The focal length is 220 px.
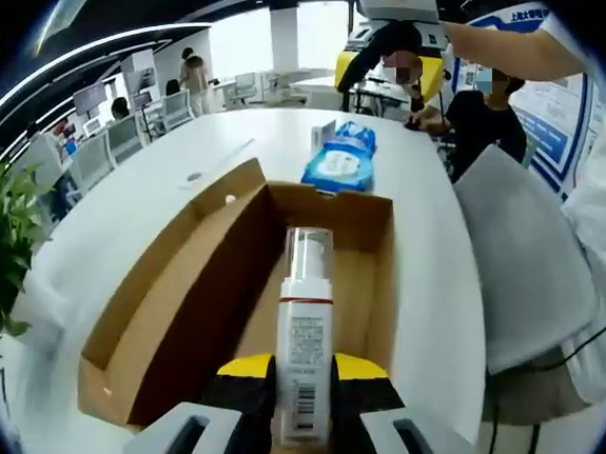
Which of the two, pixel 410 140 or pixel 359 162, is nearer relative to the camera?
pixel 359 162

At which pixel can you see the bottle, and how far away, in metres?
(306,338), 0.093 metres

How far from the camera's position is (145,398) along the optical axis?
3.73 inches

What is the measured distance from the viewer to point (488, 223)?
312 millimetres

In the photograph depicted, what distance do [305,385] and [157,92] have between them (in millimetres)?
4438

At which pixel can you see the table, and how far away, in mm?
(124, 239), 346 mm

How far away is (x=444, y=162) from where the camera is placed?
95.6 cm

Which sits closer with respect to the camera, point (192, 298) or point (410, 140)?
point (192, 298)

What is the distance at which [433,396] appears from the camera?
15.1cm

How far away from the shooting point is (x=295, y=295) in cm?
10.3

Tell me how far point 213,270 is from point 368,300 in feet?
0.565

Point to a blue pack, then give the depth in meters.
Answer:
[340,165], 0.412 meters

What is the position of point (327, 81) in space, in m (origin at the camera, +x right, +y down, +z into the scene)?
(0.300, -1.852, 2.373)

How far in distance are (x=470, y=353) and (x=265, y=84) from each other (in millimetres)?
5243

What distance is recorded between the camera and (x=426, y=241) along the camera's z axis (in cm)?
31.5

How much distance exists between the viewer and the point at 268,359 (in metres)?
0.089

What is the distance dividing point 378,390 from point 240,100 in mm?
5126

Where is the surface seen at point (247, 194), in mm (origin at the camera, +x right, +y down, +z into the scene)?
(-74, -44, 288)

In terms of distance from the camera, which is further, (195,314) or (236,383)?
(195,314)

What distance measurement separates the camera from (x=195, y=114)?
295.8 centimetres
